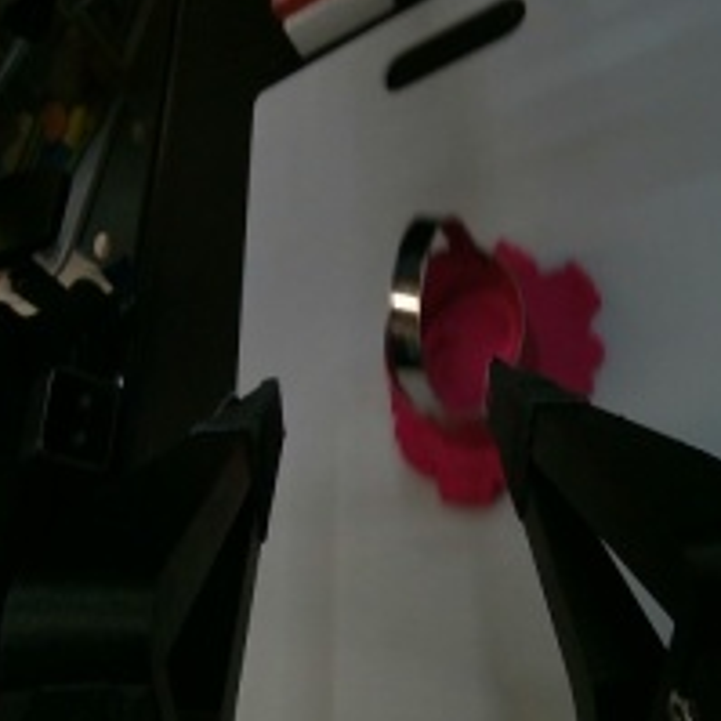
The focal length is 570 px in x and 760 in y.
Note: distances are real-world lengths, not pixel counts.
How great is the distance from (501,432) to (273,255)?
223 millimetres

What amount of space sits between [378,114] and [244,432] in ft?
0.802

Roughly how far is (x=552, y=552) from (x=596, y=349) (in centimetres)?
13.1

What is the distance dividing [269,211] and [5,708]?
0.965 feet

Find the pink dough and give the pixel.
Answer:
(516,335)

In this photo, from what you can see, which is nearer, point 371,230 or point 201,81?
point 371,230

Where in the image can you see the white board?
[614, 88]

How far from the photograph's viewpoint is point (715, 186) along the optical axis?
224 millimetres

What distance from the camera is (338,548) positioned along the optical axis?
0.265 m

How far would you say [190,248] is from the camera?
1.232 feet

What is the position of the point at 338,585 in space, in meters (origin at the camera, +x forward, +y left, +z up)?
(0.260, 0.010, -0.076)

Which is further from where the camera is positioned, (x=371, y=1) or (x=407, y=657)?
(x=371, y=1)

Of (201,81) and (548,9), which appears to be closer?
(548,9)

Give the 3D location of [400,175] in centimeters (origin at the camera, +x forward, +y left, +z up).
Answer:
(30.4, -2.1, 7.5)

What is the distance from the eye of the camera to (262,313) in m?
0.327

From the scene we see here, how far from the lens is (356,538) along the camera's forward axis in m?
0.261

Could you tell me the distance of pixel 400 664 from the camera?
23.7cm

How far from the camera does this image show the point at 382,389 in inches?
10.84

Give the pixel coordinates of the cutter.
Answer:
(425, 298)

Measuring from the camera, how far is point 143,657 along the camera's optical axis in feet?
0.232
